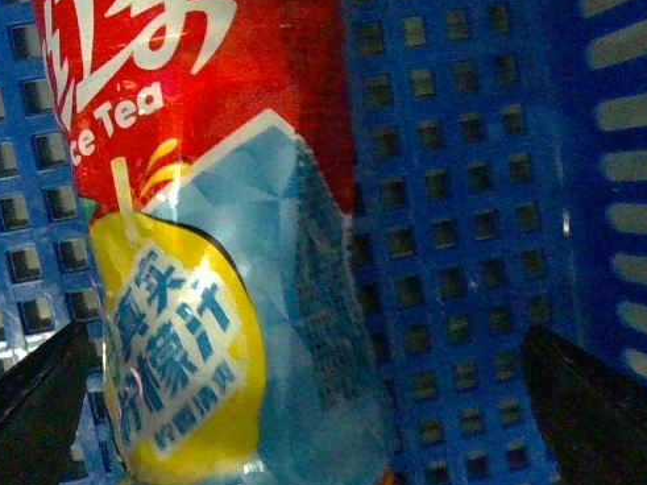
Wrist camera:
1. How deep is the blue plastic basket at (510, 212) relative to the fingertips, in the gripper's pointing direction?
around 6 cm
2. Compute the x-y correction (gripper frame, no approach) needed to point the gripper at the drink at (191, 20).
left: 2 cm, up: 6 cm
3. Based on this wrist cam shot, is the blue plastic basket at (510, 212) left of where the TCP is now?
no
